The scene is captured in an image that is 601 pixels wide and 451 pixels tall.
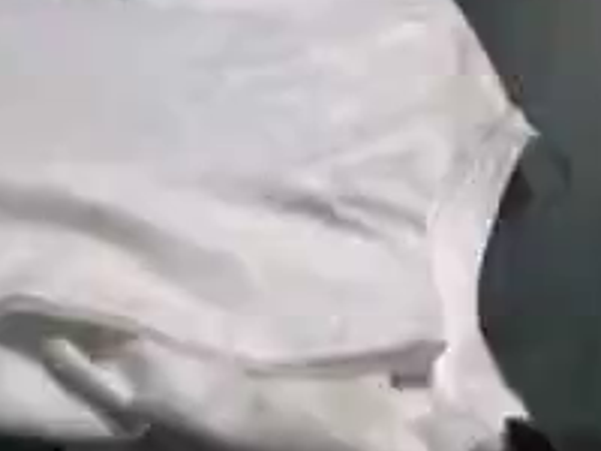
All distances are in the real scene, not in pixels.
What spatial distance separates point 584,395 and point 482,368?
0.028 m

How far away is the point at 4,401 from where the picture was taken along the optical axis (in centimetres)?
25.1

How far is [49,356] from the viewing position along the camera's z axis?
0.257 m

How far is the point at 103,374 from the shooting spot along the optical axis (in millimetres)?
249

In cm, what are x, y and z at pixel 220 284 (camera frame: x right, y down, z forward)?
(-2.3, 1.7, 28.2)

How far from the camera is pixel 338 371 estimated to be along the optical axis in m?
0.251

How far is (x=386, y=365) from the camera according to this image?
254 millimetres

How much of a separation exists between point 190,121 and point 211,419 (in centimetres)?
17.1

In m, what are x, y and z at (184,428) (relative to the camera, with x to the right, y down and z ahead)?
(-0.028, 0.048, 0.235)

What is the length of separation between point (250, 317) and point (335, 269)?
33 millimetres

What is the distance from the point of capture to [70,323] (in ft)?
0.843

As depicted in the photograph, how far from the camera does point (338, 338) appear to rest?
25.9 centimetres

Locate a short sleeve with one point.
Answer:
(115, 293)

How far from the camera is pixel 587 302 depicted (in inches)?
11.68

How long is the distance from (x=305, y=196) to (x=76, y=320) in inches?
3.76
